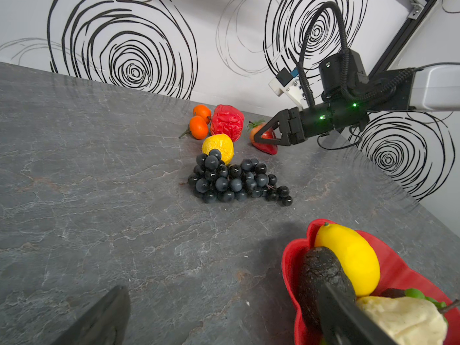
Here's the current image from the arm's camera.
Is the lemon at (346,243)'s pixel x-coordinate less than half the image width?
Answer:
No.
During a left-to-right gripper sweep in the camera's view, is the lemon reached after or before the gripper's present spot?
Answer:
After.
